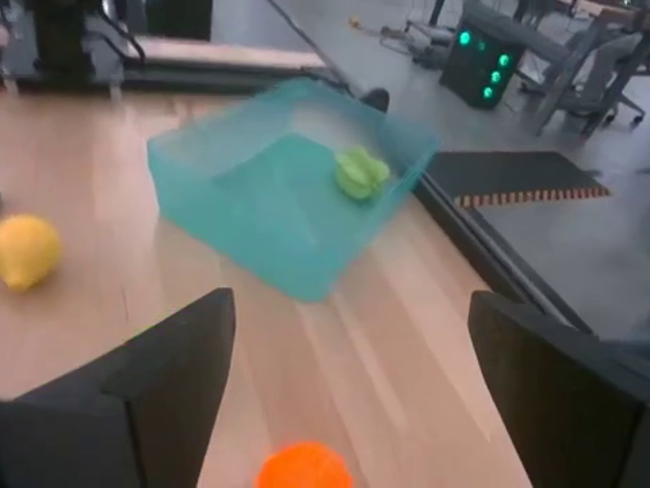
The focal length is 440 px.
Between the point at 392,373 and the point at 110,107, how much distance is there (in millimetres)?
437

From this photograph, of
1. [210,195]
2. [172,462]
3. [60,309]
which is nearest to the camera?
[172,462]

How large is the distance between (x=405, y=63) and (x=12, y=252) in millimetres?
3598

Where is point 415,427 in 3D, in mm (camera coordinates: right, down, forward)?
(60, 123, 296)

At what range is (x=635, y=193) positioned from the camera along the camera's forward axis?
8.504 feet

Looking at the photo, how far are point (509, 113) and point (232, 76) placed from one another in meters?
2.992

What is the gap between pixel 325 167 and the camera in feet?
1.707

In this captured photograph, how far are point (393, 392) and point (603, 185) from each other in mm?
2788

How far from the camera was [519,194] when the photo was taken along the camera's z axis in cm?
225.2

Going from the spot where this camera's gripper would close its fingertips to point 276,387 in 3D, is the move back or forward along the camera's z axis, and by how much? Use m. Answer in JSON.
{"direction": "forward", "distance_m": 0.187}

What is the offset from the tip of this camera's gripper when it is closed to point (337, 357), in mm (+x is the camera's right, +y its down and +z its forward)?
(1, 66, 216)

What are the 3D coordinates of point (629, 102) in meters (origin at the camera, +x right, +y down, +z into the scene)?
(2.517, -1.171, 3.648)

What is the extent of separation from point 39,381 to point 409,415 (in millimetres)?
236

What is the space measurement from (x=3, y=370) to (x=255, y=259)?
0.590 ft

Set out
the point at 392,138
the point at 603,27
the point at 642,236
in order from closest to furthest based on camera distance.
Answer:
the point at 392,138 < the point at 642,236 < the point at 603,27

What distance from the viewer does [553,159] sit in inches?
106.52

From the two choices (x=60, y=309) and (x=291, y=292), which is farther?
(x=291, y=292)

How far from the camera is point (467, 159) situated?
2434 mm

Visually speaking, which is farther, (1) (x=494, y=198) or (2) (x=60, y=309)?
(1) (x=494, y=198)

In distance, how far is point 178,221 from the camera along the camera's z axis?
38.4 centimetres

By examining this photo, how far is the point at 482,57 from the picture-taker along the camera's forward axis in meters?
2.930

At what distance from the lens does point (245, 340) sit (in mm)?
319

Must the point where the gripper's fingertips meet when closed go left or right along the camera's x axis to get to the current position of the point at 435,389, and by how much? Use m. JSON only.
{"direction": "right", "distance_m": 0.072}

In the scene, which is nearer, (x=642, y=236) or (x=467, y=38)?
(x=642, y=236)

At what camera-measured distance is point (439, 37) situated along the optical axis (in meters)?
3.533

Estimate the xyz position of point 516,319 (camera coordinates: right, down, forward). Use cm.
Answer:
(3.8, 1.5, 8.8)

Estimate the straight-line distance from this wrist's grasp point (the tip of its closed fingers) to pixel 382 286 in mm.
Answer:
288
